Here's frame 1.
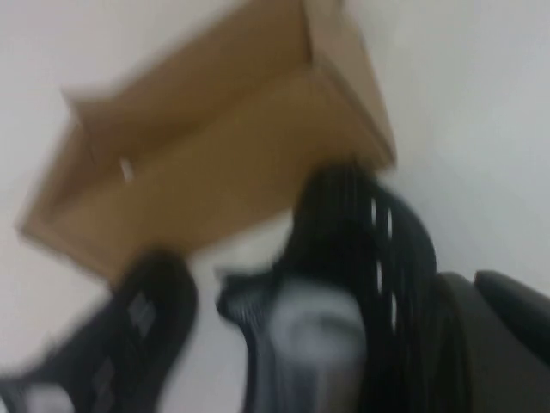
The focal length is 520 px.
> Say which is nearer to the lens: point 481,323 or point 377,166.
Point 481,323
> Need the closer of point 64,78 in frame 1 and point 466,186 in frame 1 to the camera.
Point 466,186 in frame 1
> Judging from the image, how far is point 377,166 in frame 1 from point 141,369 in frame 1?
236mm
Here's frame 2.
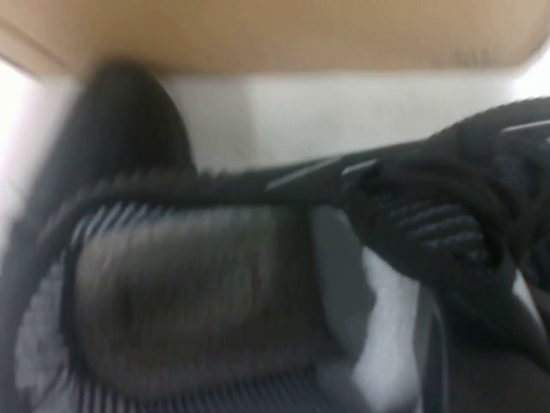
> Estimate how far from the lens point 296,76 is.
347mm
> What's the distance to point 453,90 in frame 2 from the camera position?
327mm
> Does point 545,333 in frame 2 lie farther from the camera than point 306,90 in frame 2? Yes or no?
No
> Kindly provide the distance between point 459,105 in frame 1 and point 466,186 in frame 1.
84mm
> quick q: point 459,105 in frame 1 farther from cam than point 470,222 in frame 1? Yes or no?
Yes
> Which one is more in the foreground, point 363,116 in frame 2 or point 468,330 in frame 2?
Point 468,330 in frame 2
